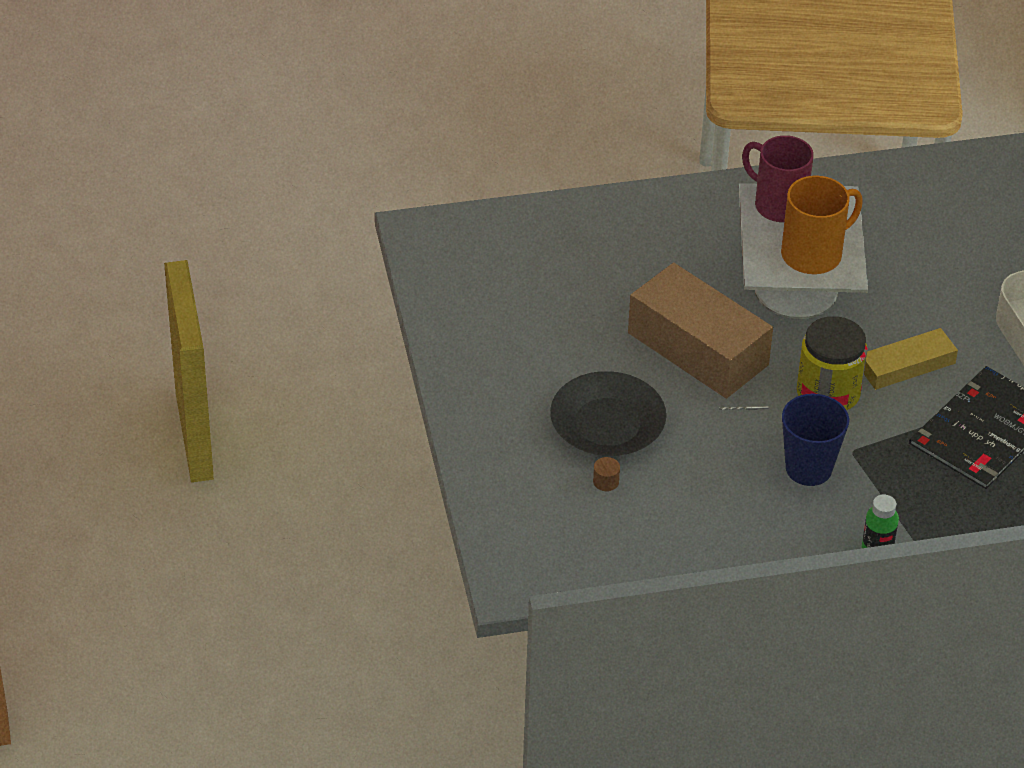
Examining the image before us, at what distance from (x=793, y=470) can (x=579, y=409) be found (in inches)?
12.29

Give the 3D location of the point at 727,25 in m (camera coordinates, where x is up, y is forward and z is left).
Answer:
(0.634, 5.352, -0.381)

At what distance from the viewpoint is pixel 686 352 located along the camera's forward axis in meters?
4.20

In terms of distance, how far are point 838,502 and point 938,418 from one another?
209 millimetres

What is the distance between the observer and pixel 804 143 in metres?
4.25

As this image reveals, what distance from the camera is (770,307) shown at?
4.31 metres

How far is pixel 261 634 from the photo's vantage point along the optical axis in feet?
16.30

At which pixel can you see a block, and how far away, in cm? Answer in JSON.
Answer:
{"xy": [909, 358], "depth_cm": 421.6}

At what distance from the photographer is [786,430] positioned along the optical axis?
4.02 meters

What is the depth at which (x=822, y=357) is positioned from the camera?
13.461ft

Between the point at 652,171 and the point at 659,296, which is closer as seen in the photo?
the point at 659,296

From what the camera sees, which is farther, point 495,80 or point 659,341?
point 495,80

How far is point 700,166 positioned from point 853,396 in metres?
1.68

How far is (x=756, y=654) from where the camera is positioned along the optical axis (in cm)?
348.9

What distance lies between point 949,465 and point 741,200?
1.641 feet

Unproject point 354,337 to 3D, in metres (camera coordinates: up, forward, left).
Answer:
(0.084, 5.444, 0.283)

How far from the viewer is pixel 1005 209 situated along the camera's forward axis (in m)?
4.47

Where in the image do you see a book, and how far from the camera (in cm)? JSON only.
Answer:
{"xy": [977, 428], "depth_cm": 414.9}
